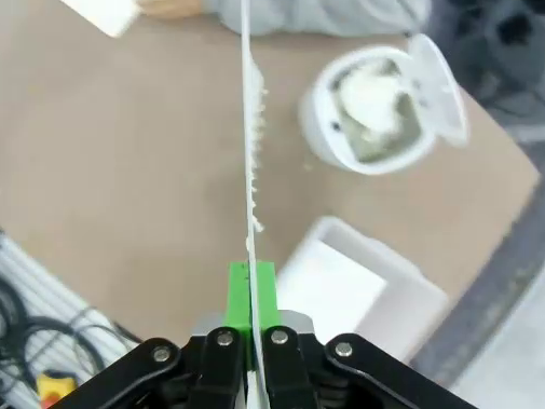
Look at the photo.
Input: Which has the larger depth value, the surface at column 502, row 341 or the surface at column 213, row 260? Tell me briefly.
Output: Probably the surface at column 502, row 341.
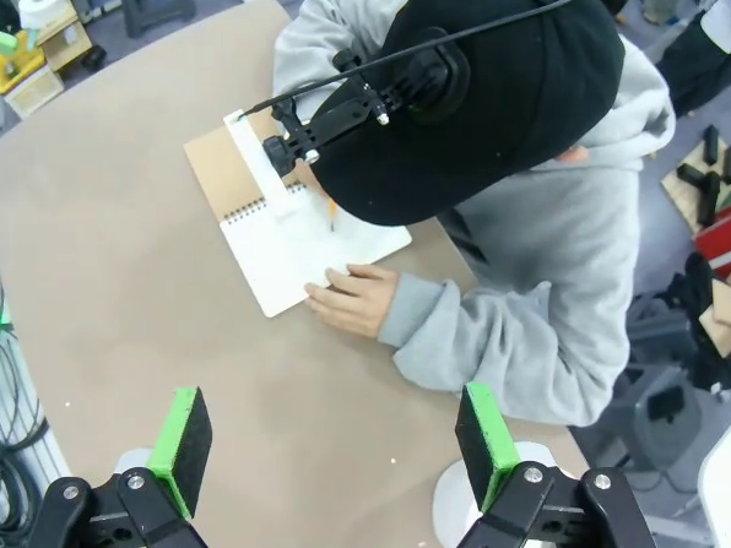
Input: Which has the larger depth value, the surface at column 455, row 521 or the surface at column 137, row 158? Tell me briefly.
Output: Probably the surface at column 137, row 158.
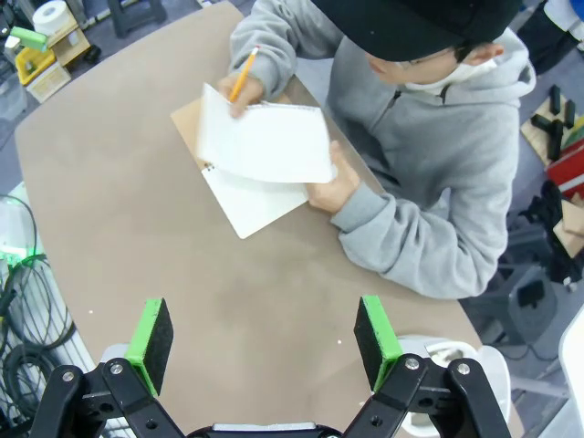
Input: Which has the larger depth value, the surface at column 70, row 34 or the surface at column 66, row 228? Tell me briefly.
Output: Probably the surface at column 70, row 34.
